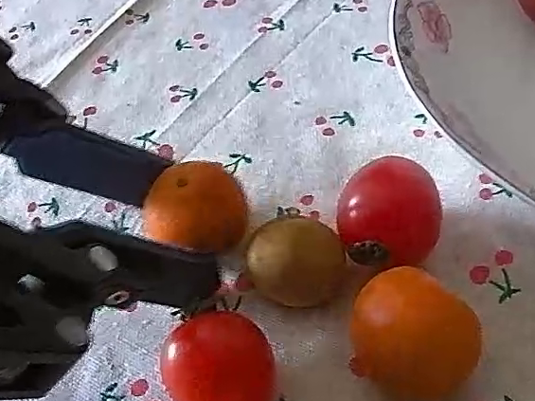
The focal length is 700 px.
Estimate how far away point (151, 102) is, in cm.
25.0
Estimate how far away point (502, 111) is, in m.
0.214
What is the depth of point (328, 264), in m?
0.187
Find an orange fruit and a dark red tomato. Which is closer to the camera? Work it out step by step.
Orange fruit: pixel (418, 340), depth ≈ 16.1 cm
Dark red tomato: pixel (391, 204), depth ≈ 18.5 cm
Comparison: 16.1 < 18.5
Closer to the camera: orange fruit
